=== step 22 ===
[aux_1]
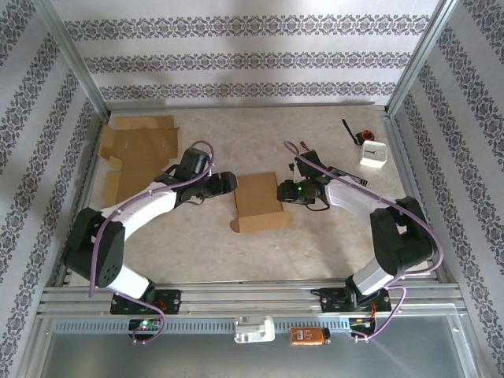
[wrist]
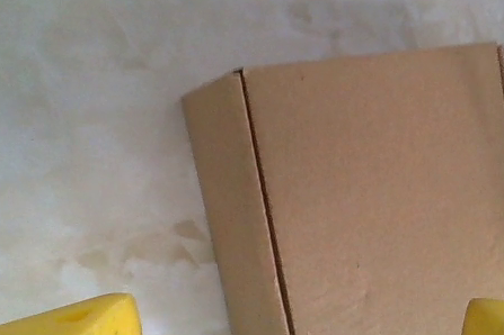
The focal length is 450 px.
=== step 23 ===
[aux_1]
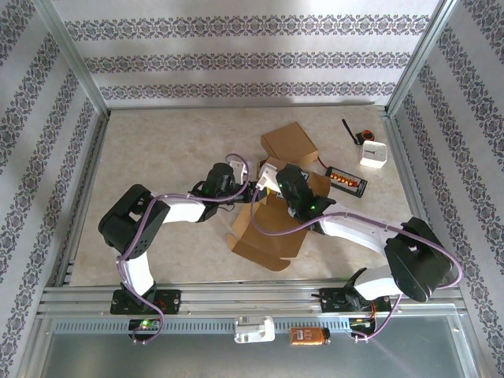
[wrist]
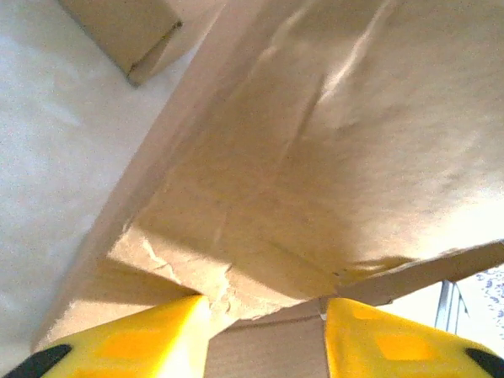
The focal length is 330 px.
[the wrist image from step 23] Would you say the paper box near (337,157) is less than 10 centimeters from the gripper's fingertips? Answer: Yes.
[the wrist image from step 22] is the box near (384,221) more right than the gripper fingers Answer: Yes.
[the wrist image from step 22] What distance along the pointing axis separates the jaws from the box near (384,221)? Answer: 7.7 centimeters.
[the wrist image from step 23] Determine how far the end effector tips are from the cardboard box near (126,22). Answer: 15.3 centimeters.
